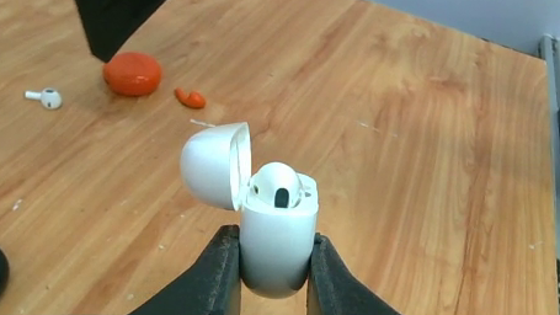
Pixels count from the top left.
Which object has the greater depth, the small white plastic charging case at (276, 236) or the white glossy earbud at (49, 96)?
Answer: the white glossy earbud
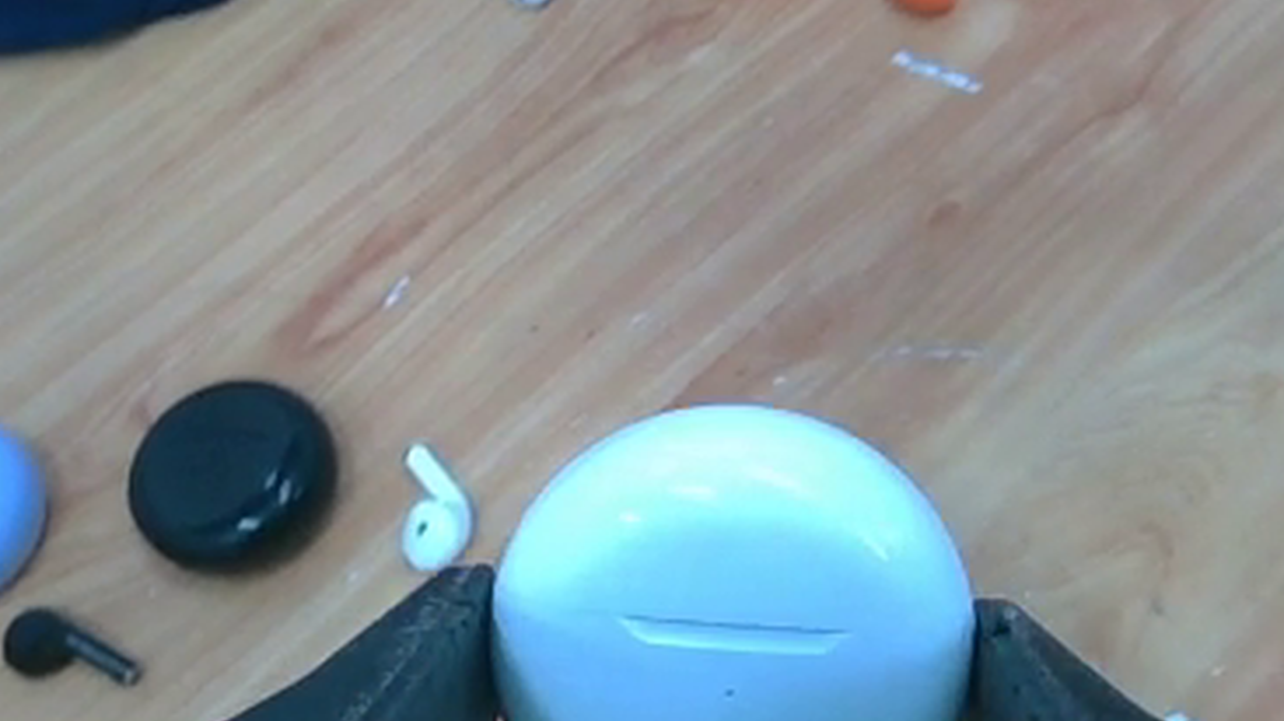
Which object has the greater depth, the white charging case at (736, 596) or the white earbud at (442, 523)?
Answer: the white earbud
